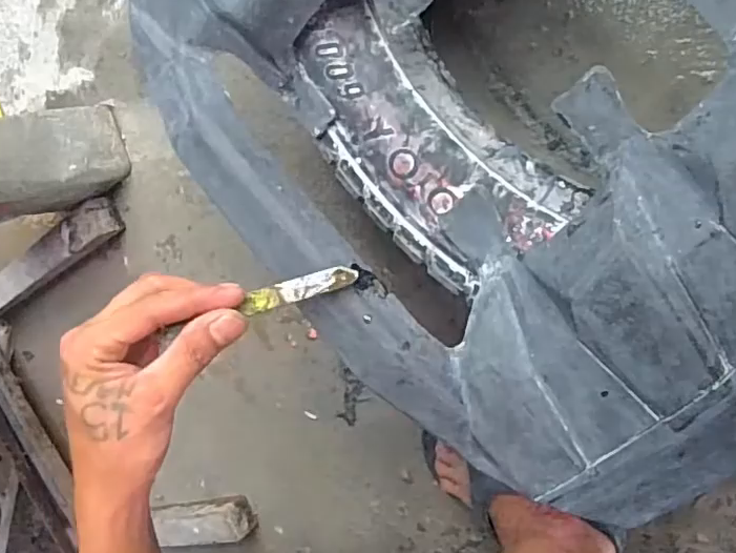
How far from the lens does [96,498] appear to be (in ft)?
1.01

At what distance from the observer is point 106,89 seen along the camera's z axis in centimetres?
79.5

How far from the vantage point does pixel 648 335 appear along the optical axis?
310mm

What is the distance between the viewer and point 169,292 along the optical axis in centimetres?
32.1

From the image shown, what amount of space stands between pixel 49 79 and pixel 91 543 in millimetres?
756

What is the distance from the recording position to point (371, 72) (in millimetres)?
399

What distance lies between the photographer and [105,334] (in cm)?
31.0

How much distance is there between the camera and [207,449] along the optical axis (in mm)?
846

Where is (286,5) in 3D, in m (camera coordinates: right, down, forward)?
(-0.047, -0.166, 0.369)

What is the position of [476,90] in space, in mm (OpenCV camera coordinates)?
(97, -165, 551)

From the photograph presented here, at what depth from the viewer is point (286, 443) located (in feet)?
2.56

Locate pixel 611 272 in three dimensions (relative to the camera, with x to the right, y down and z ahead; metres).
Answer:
(0.123, -0.003, 0.309)

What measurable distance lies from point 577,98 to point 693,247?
0.10 metres

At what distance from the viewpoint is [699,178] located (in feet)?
0.94
